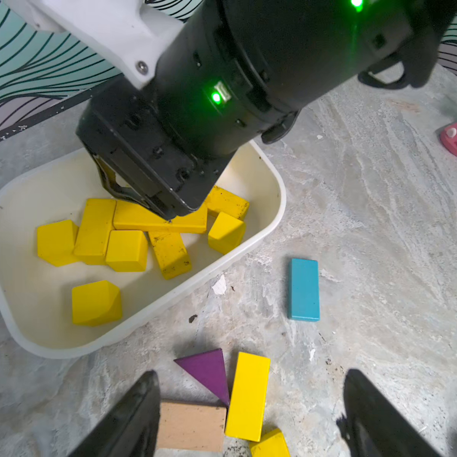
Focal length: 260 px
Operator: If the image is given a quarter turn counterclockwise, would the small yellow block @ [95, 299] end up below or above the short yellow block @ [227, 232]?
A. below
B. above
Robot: A.
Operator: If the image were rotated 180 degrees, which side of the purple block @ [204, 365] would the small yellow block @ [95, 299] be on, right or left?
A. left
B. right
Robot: B.
